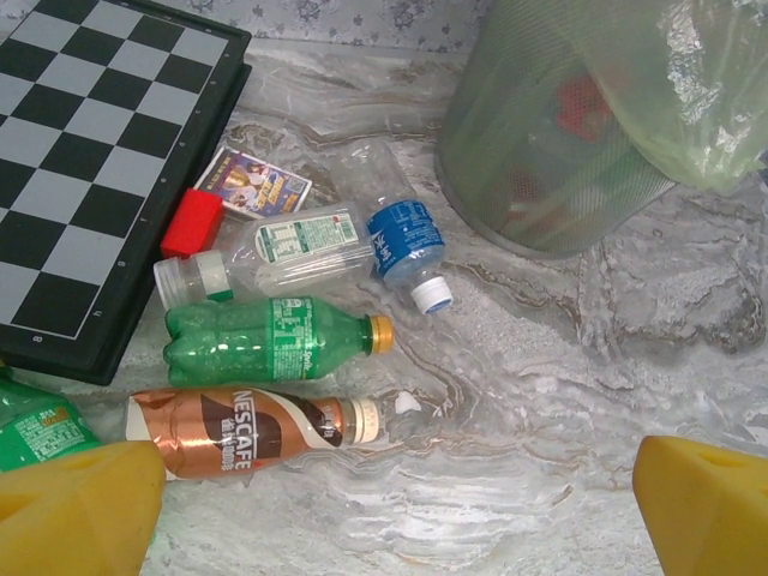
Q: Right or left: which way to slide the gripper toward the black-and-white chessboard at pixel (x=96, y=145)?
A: My answer: left.
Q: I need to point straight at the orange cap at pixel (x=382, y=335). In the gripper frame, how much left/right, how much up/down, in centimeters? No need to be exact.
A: Move 1 centimeter left and 11 centimeters down.
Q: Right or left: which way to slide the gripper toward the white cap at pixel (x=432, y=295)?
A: My answer: right.
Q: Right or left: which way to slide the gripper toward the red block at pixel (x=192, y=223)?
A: My answer: left.
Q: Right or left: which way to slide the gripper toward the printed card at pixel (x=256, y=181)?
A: My answer: left.
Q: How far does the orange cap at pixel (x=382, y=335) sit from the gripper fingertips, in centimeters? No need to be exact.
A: Looks like 26 centimeters.
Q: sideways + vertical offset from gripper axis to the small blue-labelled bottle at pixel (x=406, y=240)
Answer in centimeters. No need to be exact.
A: It's 1 centimeter right and 6 centimeters down.
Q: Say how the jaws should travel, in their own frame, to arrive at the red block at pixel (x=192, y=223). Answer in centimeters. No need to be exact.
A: The TCP reaches the red block at pixel (x=192, y=223) after a tool-frame translation of 16 centimeters left, 4 centimeters down and 29 centimeters forward.
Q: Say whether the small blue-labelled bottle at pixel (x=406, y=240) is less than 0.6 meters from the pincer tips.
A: Yes.
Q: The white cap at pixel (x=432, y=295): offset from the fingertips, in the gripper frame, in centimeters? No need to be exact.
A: It's 3 centimeters right, 10 centimeters down and 28 centimeters forward in the gripper's frame.
